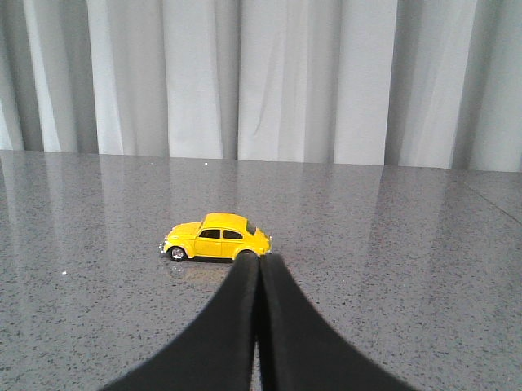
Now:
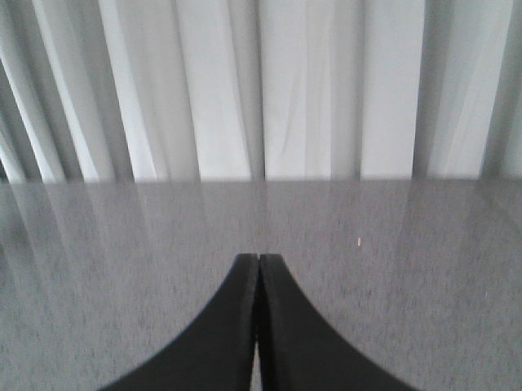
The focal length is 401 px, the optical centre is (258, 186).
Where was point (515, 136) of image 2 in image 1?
[481, 131]
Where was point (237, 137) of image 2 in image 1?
[212, 113]
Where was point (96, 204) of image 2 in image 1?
[54, 166]
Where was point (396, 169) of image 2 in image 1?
[369, 157]
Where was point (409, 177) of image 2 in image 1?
[381, 163]
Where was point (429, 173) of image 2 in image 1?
[400, 164]
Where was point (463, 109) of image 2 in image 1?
[433, 96]
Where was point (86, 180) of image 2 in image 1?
[46, 149]
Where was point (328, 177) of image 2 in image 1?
[301, 160]
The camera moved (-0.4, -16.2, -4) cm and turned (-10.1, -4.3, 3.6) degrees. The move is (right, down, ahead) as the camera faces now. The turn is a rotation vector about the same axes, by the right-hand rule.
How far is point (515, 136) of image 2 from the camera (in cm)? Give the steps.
Match in image 1: (481, 131)
Lens distortion: small
With the camera's turn undone = (481, 131) rotated by (10.1, 4.3, -3.6) degrees = (527, 35)
Disparity in y = 35 − 136 = -101 px
Pixels from centre = 35 − 186 = -151 px
Depth = (focal length × move down − pixels from centre × move ahead) ÷ disparity = (401 × (-16.2) − (-151) × (-4)) ÷ (-101) = (-6496.2 − 604) ÷ (-101) = -7100.2 ÷ (-101) = 70.3 cm
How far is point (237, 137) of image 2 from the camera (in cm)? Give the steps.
Match in image 1: (212, 113)
Lens distortion: small
With the camera's turn undone = (212, 113) rotated by (10.1, 4.3, -3.6) degrees = (234, 40)
Disparity in y = 40 − 137 = -97 px
Pixels from centre = 40 − 186 = -146 px
Depth = (focal length × move down − pixels from centre × move ahead) ÷ disparity = (401 × (-16.2) − (-146) × (-4)) ÷ (-97) = (-6496.2 − 584) ÷ (-97) = -7080.2 ÷ (-97) = 73.0 cm
